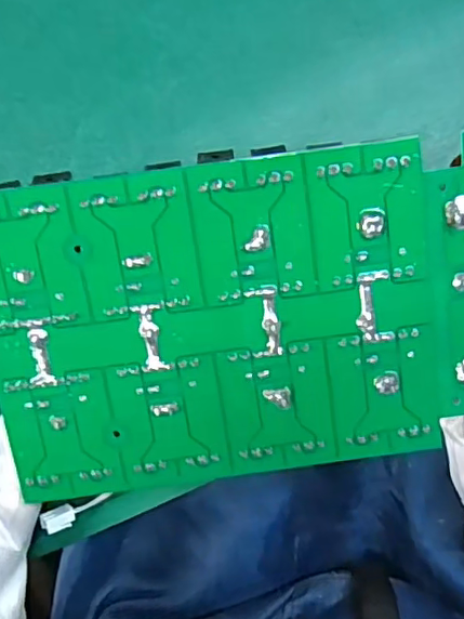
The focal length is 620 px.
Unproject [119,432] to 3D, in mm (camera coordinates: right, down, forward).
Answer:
(-48, 53, 267)

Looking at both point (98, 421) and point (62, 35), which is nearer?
point (98, 421)

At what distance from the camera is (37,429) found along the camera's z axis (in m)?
0.27

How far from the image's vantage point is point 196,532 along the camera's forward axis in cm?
38.0

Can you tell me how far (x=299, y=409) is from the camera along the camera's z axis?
0.857 ft

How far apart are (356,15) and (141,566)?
1.160 ft

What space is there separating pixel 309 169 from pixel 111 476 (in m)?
0.15

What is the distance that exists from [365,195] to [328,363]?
7.0 cm

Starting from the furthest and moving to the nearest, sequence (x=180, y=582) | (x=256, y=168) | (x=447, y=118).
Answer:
(x=180, y=582), (x=447, y=118), (x=256, y=168)

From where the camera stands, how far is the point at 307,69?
0.32m

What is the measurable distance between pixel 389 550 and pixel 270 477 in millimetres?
119

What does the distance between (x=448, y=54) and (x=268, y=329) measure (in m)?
0.17

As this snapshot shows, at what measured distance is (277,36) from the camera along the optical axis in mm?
317

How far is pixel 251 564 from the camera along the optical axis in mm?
377

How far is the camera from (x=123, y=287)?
0.842 ft

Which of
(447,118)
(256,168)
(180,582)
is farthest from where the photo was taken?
(180,582)

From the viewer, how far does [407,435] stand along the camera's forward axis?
0.849ft

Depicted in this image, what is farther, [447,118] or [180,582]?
[180,582]

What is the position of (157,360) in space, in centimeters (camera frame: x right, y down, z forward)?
(-3.0, 2.2, 26.1)

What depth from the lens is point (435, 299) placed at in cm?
25.1

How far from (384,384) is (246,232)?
0.09m

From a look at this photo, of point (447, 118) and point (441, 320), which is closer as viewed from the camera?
point (441, 320)

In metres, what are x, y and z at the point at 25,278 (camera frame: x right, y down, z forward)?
(-0.081, -0.011, 0.257)
